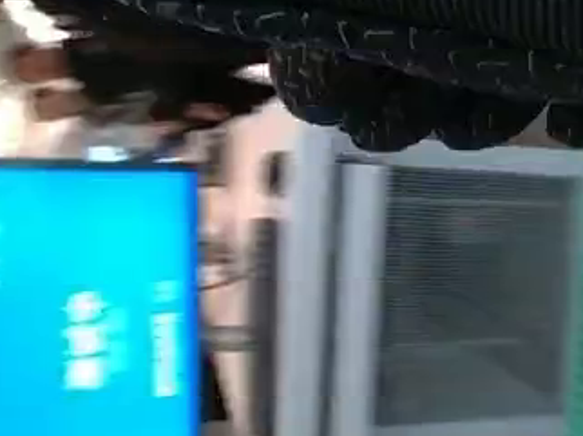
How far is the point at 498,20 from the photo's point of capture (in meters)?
0.060

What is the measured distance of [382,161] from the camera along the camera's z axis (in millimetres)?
875

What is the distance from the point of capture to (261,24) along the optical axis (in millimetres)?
71

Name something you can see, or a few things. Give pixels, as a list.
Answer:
- blue screen (87, 341)

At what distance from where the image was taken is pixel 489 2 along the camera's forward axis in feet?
0.196
